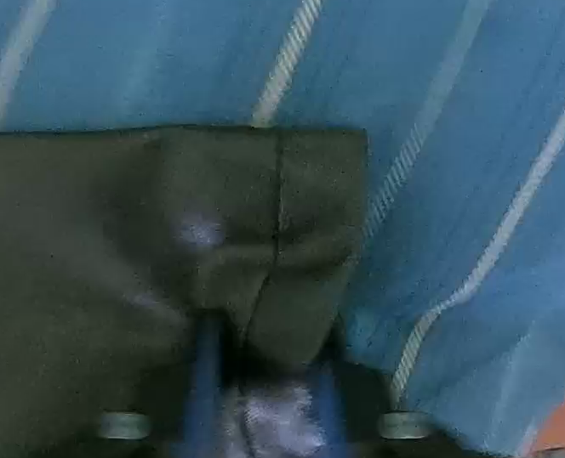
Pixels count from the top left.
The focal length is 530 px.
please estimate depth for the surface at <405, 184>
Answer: That's 5.1 inches.
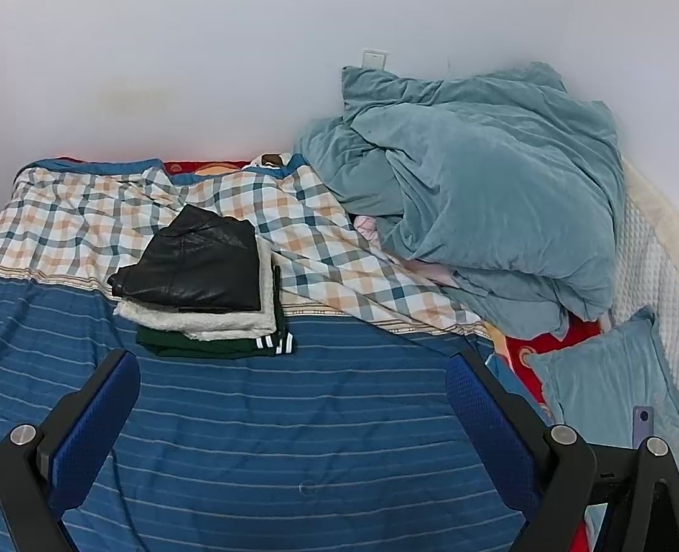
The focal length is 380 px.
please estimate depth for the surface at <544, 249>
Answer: That's 25.4 inches.
